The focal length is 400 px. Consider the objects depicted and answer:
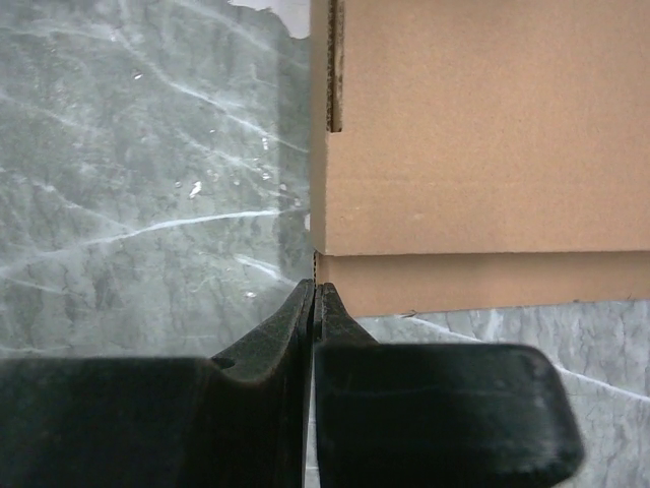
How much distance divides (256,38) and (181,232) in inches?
3.08

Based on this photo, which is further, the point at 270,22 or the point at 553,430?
the point at 270,22

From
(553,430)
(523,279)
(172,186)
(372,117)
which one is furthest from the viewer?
(523,279)

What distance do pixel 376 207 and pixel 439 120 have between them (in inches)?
1.40

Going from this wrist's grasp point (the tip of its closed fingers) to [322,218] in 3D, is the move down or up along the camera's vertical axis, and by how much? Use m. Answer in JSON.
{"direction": "up", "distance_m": 0.025}

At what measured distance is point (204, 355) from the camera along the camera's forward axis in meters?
0.159

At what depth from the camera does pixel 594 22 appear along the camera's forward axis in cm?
13.6

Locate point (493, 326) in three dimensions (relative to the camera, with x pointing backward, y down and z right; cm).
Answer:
(-18.8, 4.0, 7.6)

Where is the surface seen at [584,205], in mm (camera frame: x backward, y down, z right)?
(-141, -13, 90)

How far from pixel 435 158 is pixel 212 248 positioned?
8.9cm

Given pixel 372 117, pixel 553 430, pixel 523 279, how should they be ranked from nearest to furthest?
1. pixel 553 430
2. pixel 372 117
3. pixel 523 279

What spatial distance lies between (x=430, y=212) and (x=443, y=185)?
10mm

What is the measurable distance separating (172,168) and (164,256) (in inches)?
1.32

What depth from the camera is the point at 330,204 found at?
0.131 metres

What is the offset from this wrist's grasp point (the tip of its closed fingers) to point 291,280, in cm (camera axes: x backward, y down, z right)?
(-1.4, -0.1, -1.3)

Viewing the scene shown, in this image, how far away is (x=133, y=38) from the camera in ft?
0.459

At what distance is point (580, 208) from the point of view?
0.463ft

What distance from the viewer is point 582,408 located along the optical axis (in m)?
0.207

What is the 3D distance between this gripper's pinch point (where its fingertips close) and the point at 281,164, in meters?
0.050

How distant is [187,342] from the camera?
0.515ft

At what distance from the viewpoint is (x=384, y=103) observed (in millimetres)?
128

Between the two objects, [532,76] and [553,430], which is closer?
[553,430]

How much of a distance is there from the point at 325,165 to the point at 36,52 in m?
0.106

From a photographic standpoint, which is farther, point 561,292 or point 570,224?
point 561,292

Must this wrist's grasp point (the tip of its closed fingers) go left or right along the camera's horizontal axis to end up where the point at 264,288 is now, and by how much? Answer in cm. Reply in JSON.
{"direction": "left", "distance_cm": 2.4}

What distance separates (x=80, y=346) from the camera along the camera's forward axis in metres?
0.148

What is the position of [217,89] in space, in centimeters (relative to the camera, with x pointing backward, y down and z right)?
(-14.8, -5.6, -4.3)
